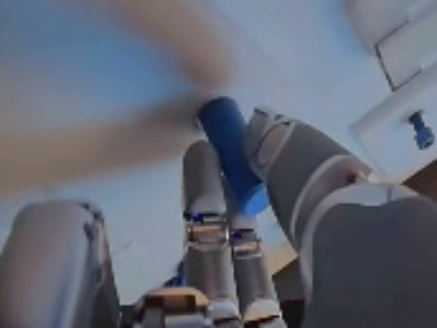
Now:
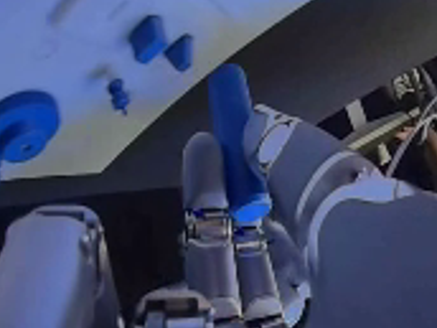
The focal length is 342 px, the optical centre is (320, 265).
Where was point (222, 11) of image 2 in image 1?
[381, 173]
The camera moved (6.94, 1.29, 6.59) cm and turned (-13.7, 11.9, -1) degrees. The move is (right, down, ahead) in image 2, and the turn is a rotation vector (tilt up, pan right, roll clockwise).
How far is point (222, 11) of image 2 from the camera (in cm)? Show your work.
In image 1: (381, 173)
Lens distortion: too large to triangulate
Depth: about 22.5 cm
